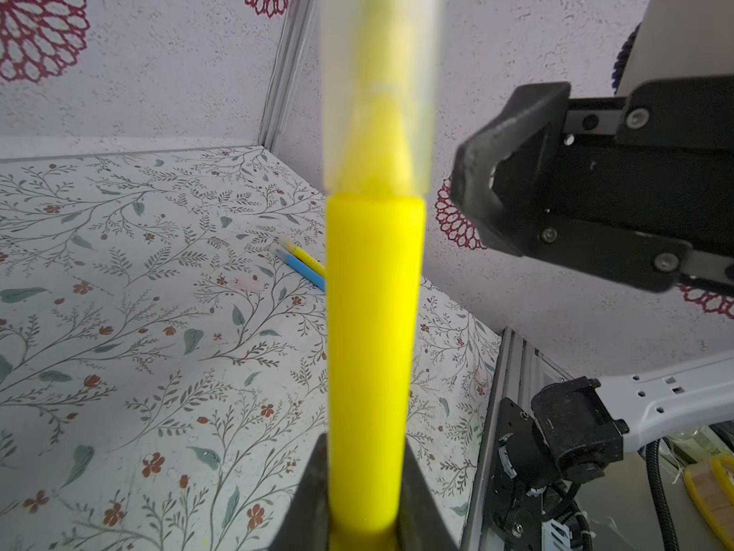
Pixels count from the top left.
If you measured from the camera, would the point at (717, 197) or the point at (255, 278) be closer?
the point at (717, 197)

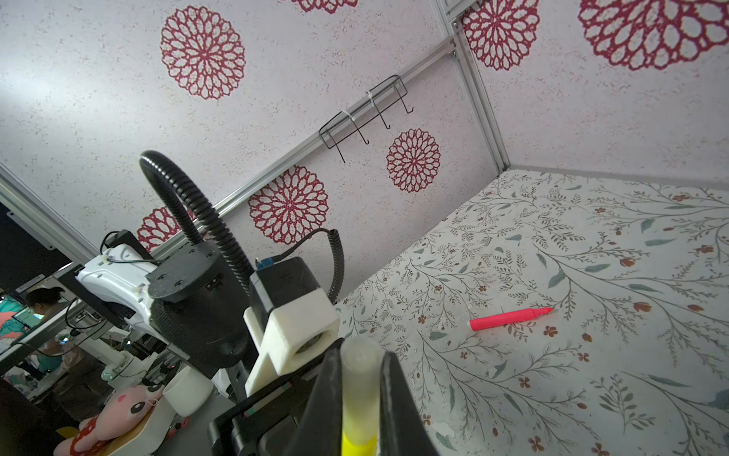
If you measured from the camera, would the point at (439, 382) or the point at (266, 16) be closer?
the point at (439, 382)

